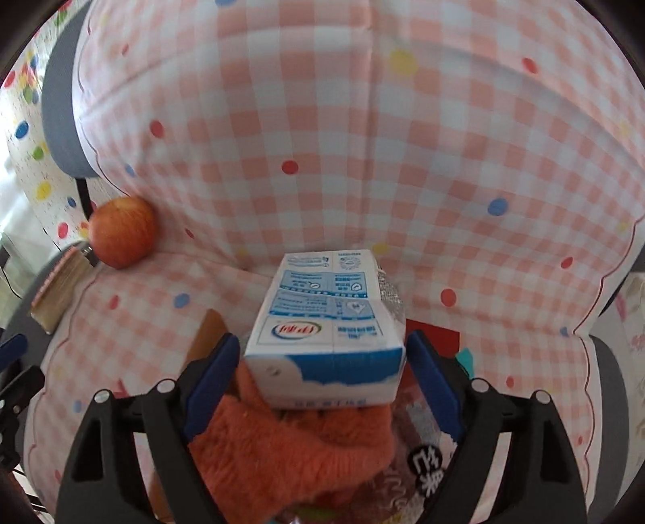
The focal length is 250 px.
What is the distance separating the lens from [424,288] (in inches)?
7.46

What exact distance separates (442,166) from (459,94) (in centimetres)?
4.2

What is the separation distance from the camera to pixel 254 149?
4.87 inches

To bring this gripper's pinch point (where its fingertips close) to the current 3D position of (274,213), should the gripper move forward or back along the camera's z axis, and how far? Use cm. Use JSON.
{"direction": "forward", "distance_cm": 3.3}

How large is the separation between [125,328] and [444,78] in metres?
0.270

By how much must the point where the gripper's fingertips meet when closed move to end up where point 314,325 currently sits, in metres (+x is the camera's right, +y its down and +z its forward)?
(-0.004, -0.013, -0.021)

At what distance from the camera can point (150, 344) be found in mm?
147

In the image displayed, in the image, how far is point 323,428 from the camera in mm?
100

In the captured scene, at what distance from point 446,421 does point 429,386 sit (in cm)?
1.8

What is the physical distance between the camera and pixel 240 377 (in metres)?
0.104

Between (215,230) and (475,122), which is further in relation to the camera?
(215,230)

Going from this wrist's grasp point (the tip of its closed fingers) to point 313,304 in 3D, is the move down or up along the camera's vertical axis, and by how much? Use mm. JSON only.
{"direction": "up", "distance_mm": 20}

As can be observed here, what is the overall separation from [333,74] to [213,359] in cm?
13.3

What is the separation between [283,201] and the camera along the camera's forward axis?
0.154 metres

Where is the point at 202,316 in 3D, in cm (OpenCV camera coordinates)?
(-8.6, 3.2, 16.4)

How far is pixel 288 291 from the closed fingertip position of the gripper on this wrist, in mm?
33

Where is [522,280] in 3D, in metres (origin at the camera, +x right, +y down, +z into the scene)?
(0.175, 0.007, 0.164)

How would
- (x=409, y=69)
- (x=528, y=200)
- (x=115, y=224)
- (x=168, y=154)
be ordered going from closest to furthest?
(x=409, y=69) → (x=528, y=200) → (x=168, y=154) → (x=115, y=224)

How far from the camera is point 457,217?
0.460ft

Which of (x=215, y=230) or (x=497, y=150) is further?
(x=215, y=230)

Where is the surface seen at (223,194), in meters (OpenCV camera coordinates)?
(-0.066, -0.052, 0.152)

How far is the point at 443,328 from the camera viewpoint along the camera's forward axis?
0.165 metres

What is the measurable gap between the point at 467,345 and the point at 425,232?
90 millimetres

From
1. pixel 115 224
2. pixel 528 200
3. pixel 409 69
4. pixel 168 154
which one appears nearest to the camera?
pixel 409 69

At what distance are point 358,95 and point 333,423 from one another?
0.506ft

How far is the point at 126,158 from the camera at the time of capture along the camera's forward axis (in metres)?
0.148

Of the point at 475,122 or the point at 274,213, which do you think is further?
the point at 274,213
